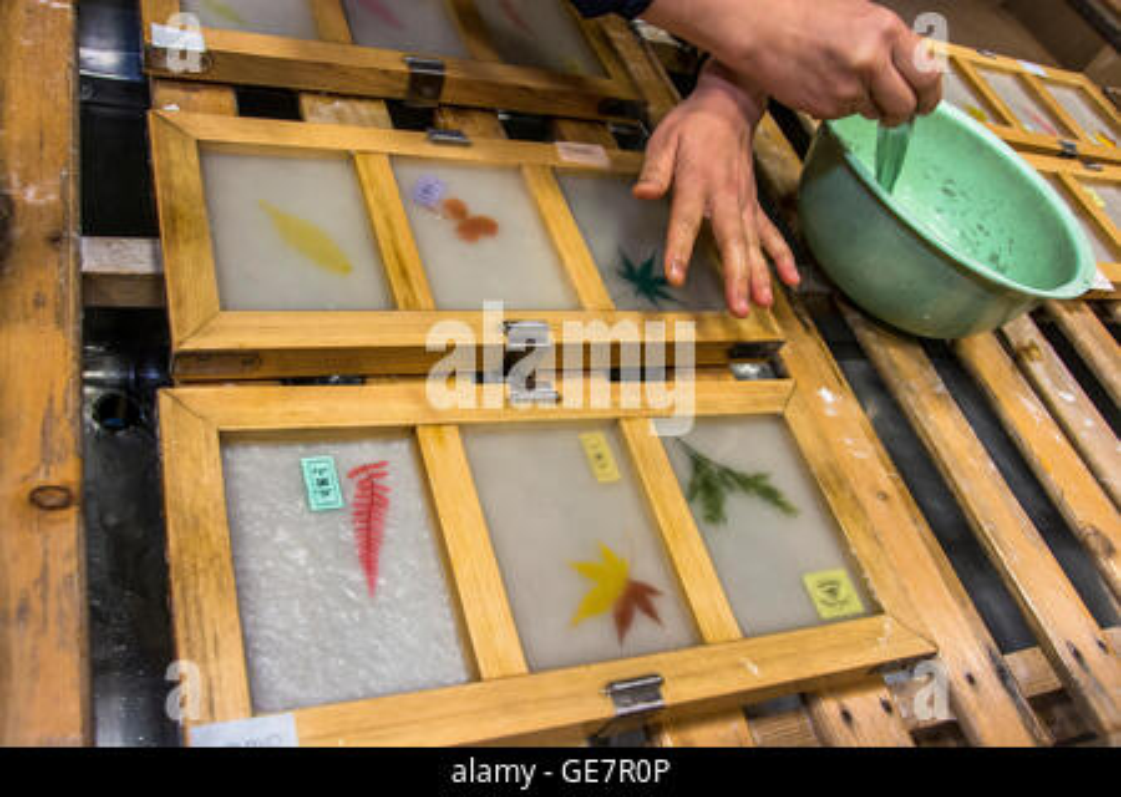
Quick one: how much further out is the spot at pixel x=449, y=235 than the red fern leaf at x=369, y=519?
12.6cm
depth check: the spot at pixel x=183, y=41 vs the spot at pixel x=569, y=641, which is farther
the spot at pixel x=183, y=41
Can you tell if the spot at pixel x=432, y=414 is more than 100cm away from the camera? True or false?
false
